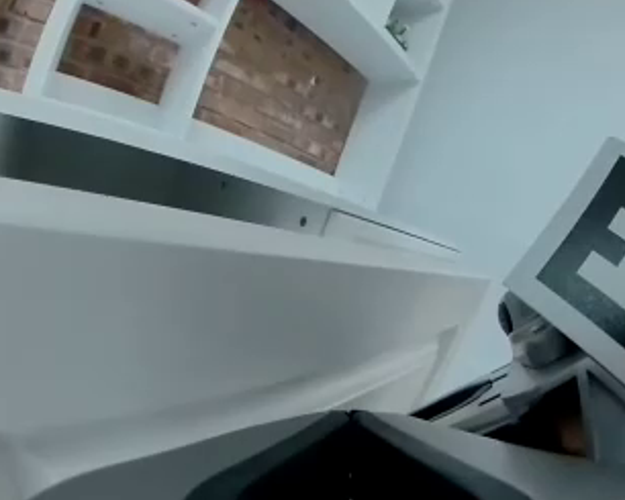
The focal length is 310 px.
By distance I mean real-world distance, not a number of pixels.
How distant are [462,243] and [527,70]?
31.29 inches

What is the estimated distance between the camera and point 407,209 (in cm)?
133.4

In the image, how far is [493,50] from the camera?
1110 millimetres

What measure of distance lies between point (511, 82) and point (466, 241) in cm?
71.1

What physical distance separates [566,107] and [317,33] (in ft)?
3.175

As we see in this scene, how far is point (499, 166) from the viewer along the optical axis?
3.544 feet

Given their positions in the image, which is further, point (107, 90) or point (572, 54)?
point (572, 54)

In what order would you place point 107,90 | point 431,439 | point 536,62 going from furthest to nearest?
1. point 536,62
2. point 107,90
3. point 431,439

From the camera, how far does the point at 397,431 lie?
81 millimetres

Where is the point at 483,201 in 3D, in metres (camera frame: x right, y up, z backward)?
(0.671, 0.201, -1.118)

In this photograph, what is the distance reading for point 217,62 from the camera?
2.753 feet

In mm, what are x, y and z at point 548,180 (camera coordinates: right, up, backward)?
(869, 269, -957)

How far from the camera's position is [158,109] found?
71.3cm

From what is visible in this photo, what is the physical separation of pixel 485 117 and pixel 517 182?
0.321 meters

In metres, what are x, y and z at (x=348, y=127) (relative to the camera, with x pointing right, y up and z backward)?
(0.145, 0.524, -1.273)

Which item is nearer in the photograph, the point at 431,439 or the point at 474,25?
the point at 431,439

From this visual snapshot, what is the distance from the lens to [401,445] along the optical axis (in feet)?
0.245

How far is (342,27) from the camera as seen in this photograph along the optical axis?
2.757 ft

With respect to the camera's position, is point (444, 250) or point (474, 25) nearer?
point (444, 250)

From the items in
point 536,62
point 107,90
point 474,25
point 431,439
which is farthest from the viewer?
point 474,25

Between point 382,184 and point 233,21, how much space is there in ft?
2.372

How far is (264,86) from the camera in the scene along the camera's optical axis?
968mm

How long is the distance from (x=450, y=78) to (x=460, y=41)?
0.687 feet
